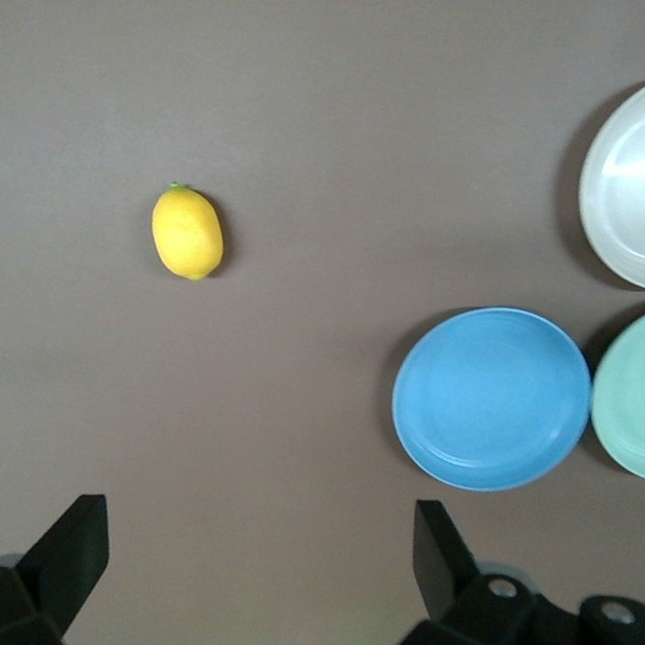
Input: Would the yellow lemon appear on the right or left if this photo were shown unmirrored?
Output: left
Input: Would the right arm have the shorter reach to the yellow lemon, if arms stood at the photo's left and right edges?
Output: no
